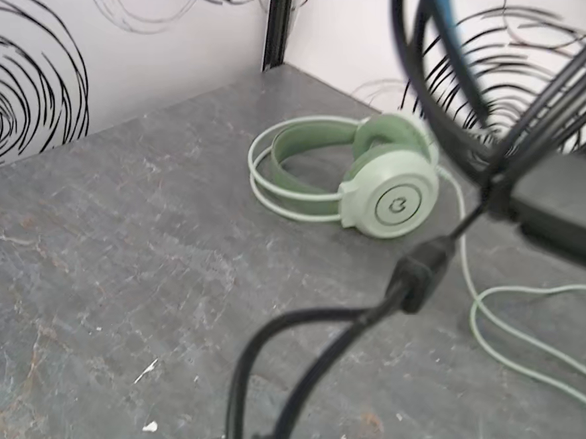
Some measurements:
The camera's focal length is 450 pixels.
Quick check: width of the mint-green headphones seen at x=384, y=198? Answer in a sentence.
The mint-green headphones seen at x=384, y=198 measures 201 mm across.

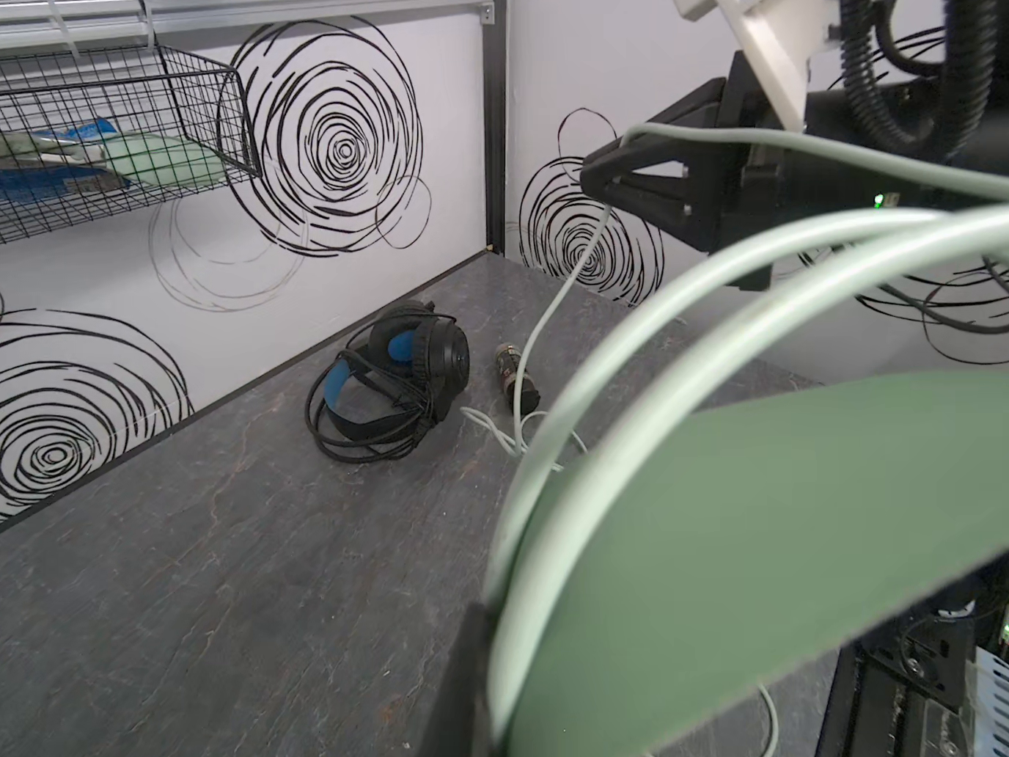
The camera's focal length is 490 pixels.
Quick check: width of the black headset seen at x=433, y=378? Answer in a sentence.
The black headset seen at x=433, y=378 measures 218 mm across.

